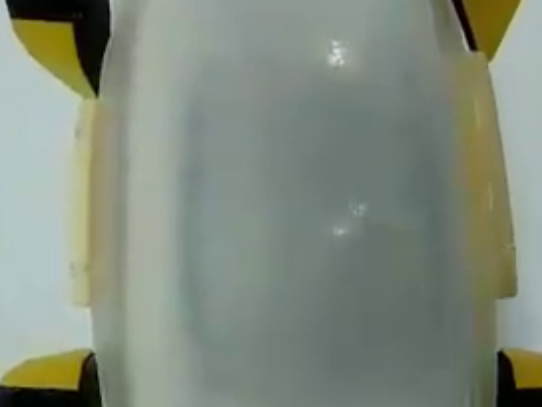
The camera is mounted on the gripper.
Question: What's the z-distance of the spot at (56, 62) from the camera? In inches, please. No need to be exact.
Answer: approximately 4 inches

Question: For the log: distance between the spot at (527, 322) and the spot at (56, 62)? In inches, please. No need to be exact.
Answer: approximately 8 inches

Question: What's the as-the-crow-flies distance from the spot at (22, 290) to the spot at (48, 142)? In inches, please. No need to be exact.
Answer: approximately 3 inches

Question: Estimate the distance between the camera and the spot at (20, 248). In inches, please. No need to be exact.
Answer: approximately 8 inches

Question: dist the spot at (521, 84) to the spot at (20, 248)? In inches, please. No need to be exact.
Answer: approximately 11 inches

